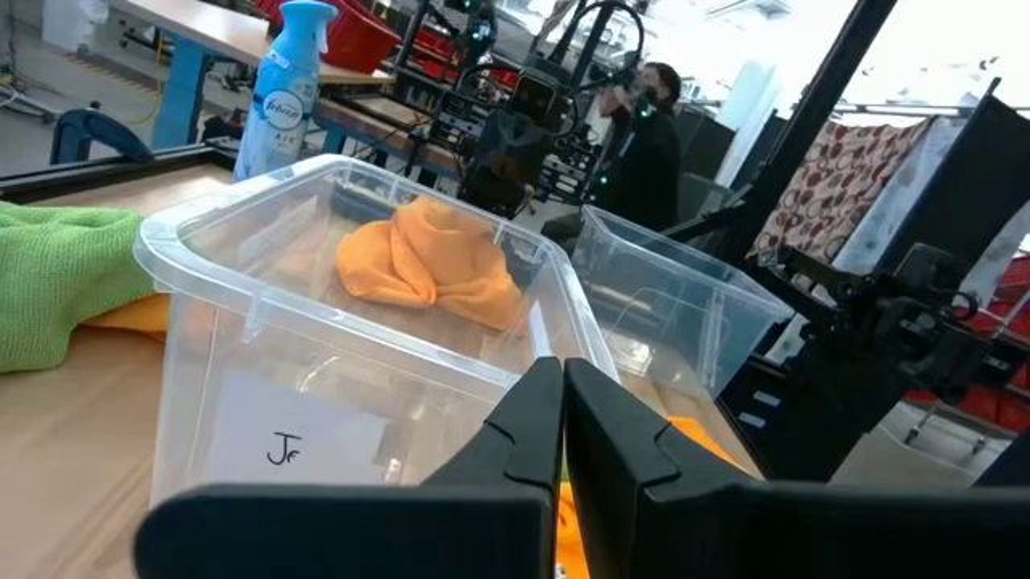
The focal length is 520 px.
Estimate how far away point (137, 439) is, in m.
0.274
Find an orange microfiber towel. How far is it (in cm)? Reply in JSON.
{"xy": [420, 259], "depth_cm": 38.4}
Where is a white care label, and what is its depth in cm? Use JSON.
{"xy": [295, 439], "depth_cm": 20.8}
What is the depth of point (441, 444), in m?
0.208
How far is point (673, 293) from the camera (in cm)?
61.7
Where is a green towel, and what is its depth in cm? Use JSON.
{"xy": [73, 275], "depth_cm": 28.4}
